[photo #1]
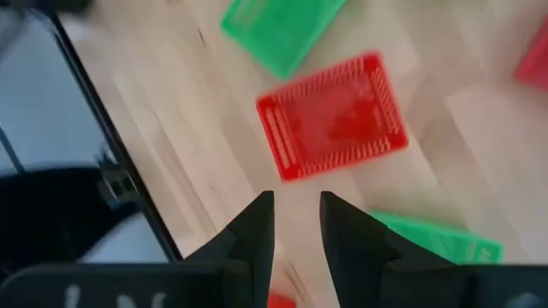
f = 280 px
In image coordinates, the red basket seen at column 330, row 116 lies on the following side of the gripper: right.
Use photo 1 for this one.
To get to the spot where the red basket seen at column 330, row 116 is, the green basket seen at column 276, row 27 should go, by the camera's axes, 3 inches right, 5 inches down and 0 inches back.
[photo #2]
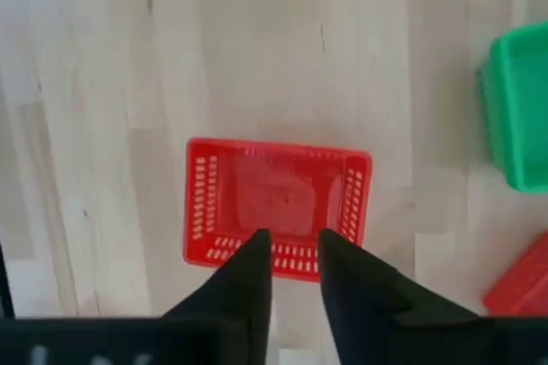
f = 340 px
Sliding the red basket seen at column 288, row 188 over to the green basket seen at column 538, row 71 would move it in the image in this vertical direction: up.
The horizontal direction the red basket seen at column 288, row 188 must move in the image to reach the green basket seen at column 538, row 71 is right.
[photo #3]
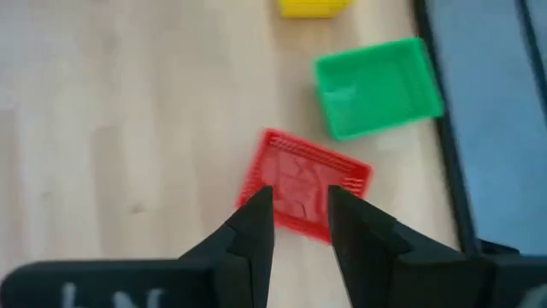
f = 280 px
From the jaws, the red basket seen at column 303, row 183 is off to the right as seen in the photo.
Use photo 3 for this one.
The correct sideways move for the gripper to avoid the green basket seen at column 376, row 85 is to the left.
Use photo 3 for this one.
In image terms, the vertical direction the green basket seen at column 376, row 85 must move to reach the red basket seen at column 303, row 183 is down.
